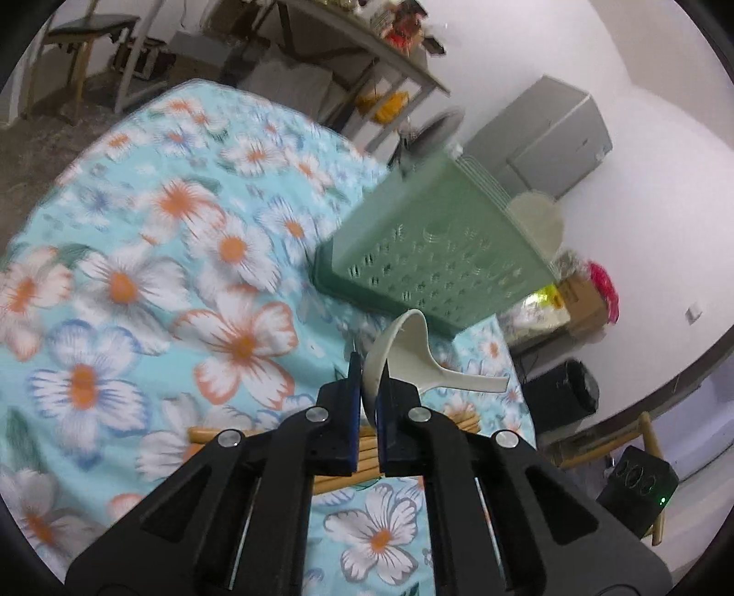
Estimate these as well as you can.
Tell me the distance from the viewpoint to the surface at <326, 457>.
64 mm
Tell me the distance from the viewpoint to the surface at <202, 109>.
236 mm
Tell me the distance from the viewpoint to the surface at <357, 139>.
1625 mm
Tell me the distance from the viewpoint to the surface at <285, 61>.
1000 mm
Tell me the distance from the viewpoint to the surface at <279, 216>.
213 mm
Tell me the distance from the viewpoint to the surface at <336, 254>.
212 mm
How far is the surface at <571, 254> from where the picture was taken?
1429 mm
